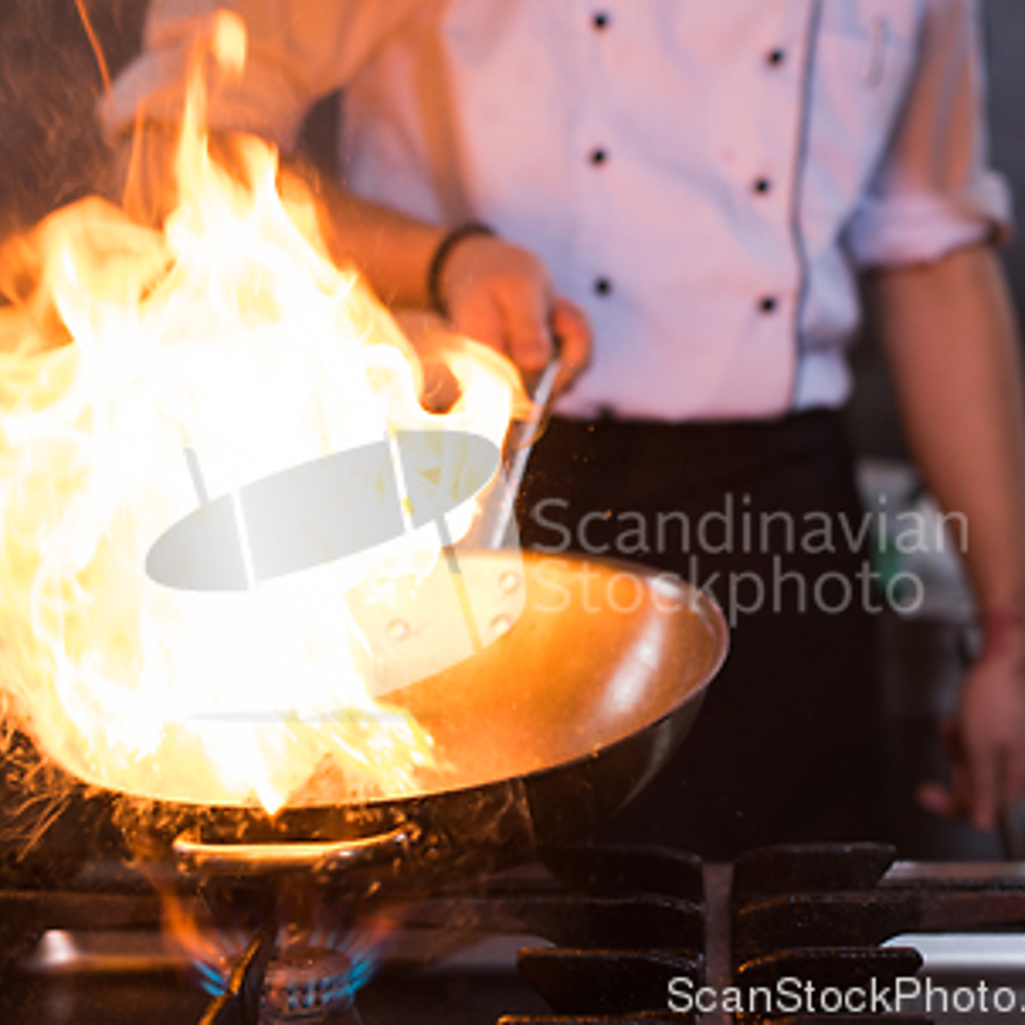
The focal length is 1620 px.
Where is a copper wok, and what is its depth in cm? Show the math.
Location: (504, 738)
Edge pixels: (184, 867), (721, 616)
Apparent size = sqrt((721 - 184)^2 + (867 - 616)^2) = 593 px
True size: about 32.0 cm
Distance from the camera = focal length * true size / apparent size = 1620 * 32.0 / 593 = 87.4 cm
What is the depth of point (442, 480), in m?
0.85
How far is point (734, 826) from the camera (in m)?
1.01
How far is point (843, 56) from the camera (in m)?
1.08
